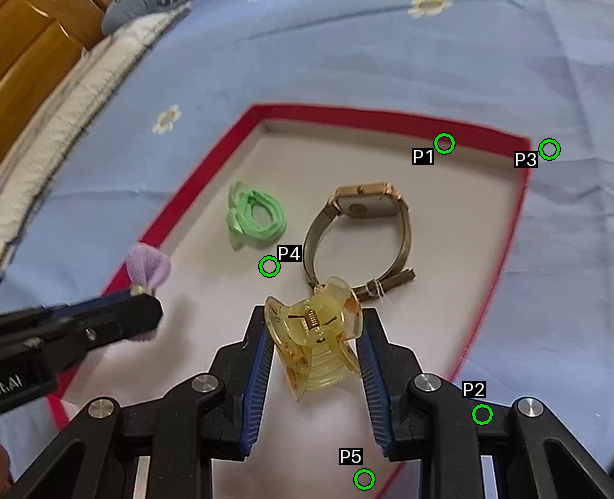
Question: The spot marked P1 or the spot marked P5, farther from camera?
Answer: The farther one is the spot marked P1.

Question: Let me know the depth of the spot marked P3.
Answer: Depth: 16.0 centimetres.

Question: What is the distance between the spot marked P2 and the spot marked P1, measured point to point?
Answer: It comes to 15.7 centimetres.

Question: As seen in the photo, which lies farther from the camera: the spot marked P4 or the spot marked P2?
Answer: The spot marked P4, it's more distant.

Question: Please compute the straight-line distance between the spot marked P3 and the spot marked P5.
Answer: Just about 19.4 centimetres.

